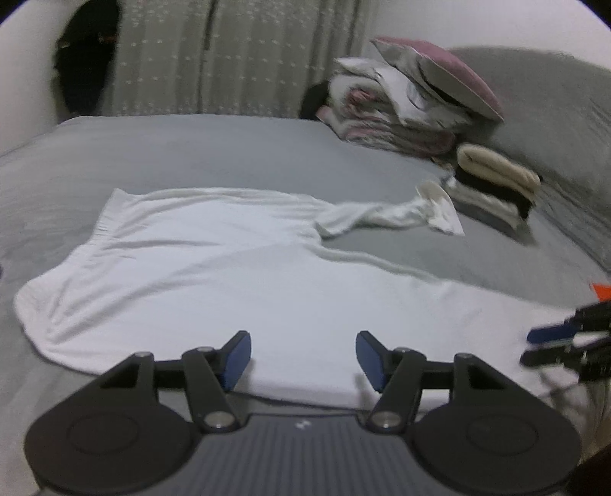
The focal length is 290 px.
Taking depth into account, the grey bed near (228, 152) and the white long-sleeved shirt near (228, 275) are 0.461 metres apart.
The distance separating point (200, 90) and point (88, 182) is roughly 2.125 metres.
Of the two, point (88, 182) and the white long-sleeved shirt near (228, 275), the one nearest the camera is the white long-sleeved shirt near (228, 275).
The estimated distance from point (204, 160) to point (435, 89) is 0.849 metres.
The depth of the grey bed near (228, 152) is 0.588 metres.
The distance separating point (382, 380) and point (357, 56) is roughly 2.731 metres.
